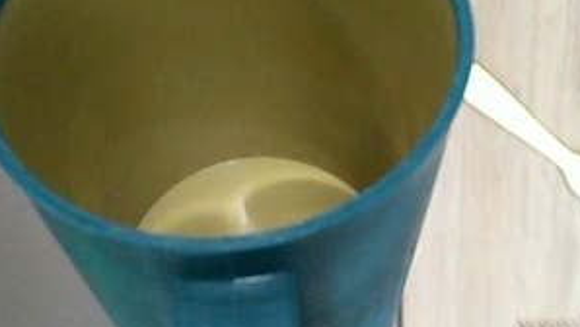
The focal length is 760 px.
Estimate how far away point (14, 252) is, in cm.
55.5
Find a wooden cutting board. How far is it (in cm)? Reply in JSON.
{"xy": [522, 269], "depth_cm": 55.6}
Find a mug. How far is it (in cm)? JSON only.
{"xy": [218, 59], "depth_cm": 17.9}
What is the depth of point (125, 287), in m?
0.12
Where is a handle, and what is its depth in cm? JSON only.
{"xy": [236, 326], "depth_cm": 10.7}
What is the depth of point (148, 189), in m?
0.20
